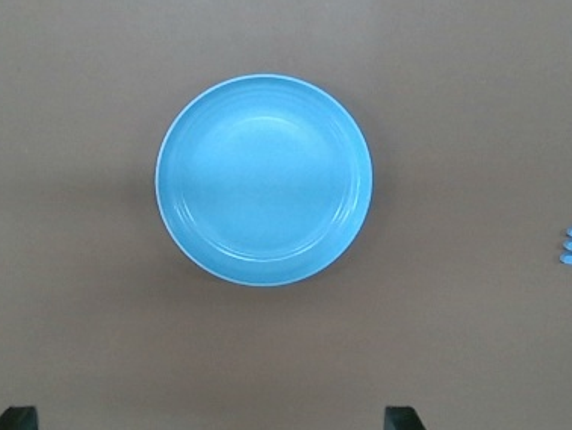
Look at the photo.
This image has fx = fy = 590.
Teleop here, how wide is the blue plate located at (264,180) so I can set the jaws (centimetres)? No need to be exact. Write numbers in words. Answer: twenty centimetres
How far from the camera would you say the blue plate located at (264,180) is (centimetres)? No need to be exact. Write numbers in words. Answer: fifty-five centimetres
